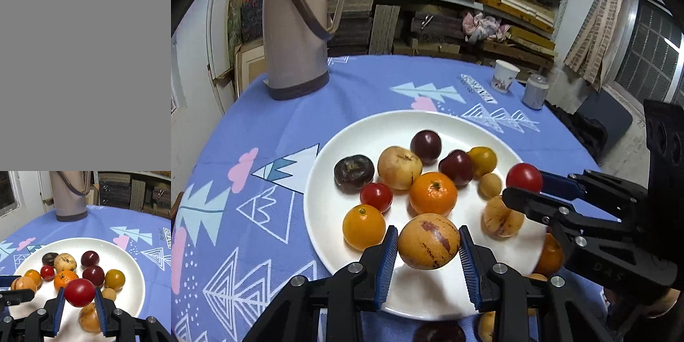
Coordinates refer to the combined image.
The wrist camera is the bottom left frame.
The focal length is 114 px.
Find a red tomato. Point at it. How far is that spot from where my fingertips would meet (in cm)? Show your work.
Where the fingertips would meet: pixel (79, 293), depth: about 12.9 cm
Red tomato: pixel (80, 292), depth: about 10.2 cm
Forward = object depth - fingertip depth = 10.2 - 12.9 = -2.7 cm
Right of the fingertips: about 0.0 cm
Down from the fingertips: about -0.9 cm
Distance = sqrt(forward^2 + right^2 + down^2) = sqrt((-2.7)^2 + 0.0^2 + (-0.9)^2) = 2.8 cm
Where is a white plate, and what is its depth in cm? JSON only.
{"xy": [124, 264], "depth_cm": 22.5}
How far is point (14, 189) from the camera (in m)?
1.034
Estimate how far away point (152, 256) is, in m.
0.265
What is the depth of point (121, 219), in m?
0.452
